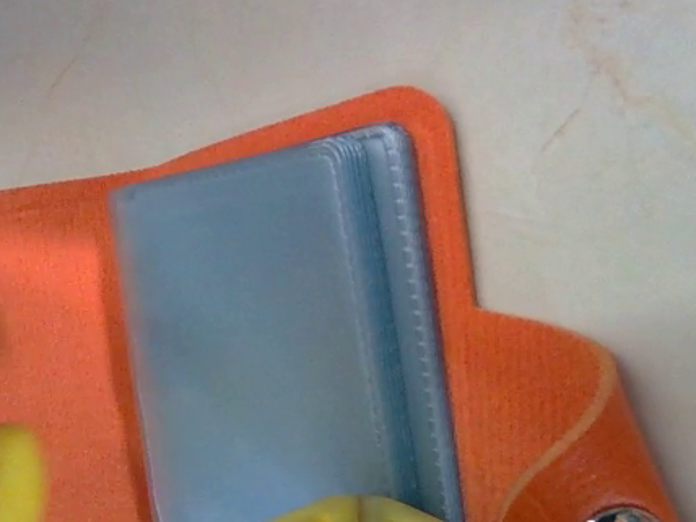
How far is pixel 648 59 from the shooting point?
0.219ft

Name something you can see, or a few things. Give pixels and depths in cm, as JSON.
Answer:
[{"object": "card holder", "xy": [519, 400], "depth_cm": 7.6}]

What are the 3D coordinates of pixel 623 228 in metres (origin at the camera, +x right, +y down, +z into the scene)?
(0.030, -0.004, 0.070)

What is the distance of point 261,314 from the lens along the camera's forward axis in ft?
0.322

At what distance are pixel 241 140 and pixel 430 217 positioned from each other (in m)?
0.041

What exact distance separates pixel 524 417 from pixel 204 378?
2.19 inches

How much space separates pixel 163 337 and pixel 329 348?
3.7cm

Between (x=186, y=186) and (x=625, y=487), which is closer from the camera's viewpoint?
(x=625, y=487)

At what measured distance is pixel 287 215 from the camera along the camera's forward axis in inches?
3.69

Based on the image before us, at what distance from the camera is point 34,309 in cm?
12.7

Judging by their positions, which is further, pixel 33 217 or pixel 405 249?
pixel 33 217

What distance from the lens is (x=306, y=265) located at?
9.2 cm

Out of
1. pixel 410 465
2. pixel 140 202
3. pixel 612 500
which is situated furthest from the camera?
pixel 140 202

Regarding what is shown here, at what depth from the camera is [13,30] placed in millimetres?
164

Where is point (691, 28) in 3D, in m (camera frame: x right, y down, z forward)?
(0.034, -0.023, 0.064)

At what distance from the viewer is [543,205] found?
0.076 metres

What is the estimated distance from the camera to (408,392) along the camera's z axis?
85 millimetres

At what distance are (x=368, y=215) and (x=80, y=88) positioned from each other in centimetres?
9.1
